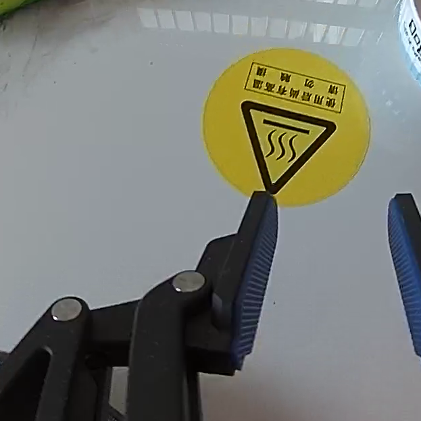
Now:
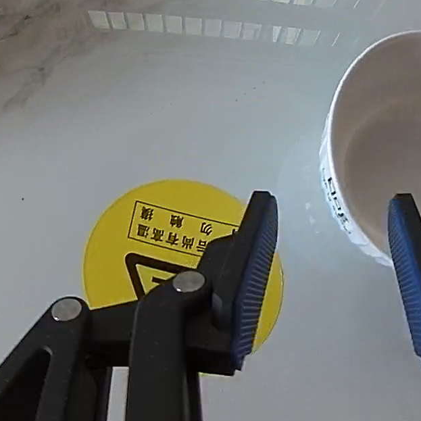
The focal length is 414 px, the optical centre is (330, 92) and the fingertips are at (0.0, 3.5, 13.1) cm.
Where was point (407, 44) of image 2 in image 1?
out of view
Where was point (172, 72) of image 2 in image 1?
out of view
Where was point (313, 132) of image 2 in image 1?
[387, 27]
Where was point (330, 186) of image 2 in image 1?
[413, 38]
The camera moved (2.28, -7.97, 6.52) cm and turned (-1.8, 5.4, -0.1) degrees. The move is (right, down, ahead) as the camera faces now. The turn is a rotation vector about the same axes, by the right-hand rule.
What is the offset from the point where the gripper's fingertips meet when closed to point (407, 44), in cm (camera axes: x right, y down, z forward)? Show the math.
Same point in image 1: out of view, so can't triangulate
Depth ≈ 19.0 cm
Right of the camera = (x − centre x) × depth / focal length = (407 − 330) × 19.0 / 414 = 3.5 cm
Down from the camera = (y − centre y) × depth / focal length = (44 − 92) × 19.0 / 414 = -2.2 cm
From the fingertips = (right, down, depth) − fingertips = (3.5, -2.2, 19.0) − (0.0, 3.5, 13.1) = (3.5, -5.7, 5.9) cm
Would the fingertips close on that exact spot? no
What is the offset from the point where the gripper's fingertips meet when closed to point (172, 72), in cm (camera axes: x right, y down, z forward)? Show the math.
Same point in image 1: out of view, so can't triangulate
Depth ≈ 21.4 cm
Right of the camera ≈ -8.6 cm
Down from the camera ≈ -1.1 cm
From the fingertips = (right, down, depth) − fingertips = (-8.6, -1.1, 21.4) − (0.0, 3.5, 13.1) = (-8.6, -4.6, 8.3) cm
Would the fingertips close on that exact spot? no
